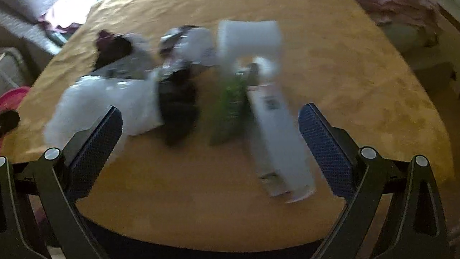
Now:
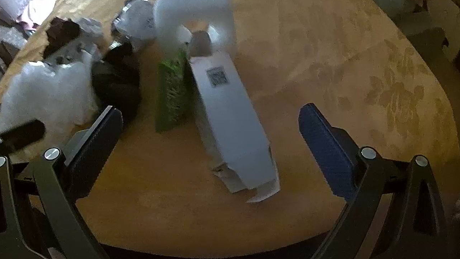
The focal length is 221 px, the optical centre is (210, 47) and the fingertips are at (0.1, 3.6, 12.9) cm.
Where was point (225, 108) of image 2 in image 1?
[276, 129]
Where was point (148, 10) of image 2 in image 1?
[210, 41]
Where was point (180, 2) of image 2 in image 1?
[241, 38]
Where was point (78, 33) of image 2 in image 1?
[131, 50]
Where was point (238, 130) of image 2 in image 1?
[287, 144]
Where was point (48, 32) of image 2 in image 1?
[98, 44]
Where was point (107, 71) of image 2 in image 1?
[172, 91]
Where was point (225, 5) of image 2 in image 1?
[279, 45]
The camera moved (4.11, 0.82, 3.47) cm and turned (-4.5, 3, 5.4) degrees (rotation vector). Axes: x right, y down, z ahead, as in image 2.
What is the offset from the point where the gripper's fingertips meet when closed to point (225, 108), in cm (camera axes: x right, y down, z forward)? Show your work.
Match in image 1: (276, 129)
Lens distortion: too large to triangulate
Depth ≈ 13.6 cm
Right of the camera = (x - centre x) * depth / focal length = (225 - 210) * 13.6 / 221 = 0.9 cm
Down from the camera = (y - centre y) * depth / focal length = (108 - 47) * 13.6 / 221 = 3.8 cm
Offset = (right, down, depth) - fingertips = (0.9, 3.8, 13.6) - (0.1, 3.6, 12.9) = (0.8, 0.2, 0.7) cm
Is that point where the fingertips would close? maybe
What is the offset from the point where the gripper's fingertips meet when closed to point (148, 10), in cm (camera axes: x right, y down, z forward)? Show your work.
Match in image 1: (210, 41)
Lens distortion: small
Without the rotation = (210, 41) rotated by (4.5, -3, -5.4) degrees = (197, 24)
Parallax in x = 197 - 148 = 49 px
Pixels from centre = 197 - 210 = -13 px
Depth = (focal length * move right - pixels from centre * move ahead) / parallax = (221 * 4.11 - (-13) * 3.47) / 49 = (908.31 - (-45.11)) / 49 = 953.42 / 49 = 19.5 cm
Right of the camera ≈ -5.7 cm
Down from the camera ≈ -3.3 cm
Offset = (right, down, depth) - fingertips = (-5.7, -3.3, 19.5) - (0.1, 3.6, 12.9) = (-5.8, -6.9, 6.6) cm
Is that point where the fingertips would close? no
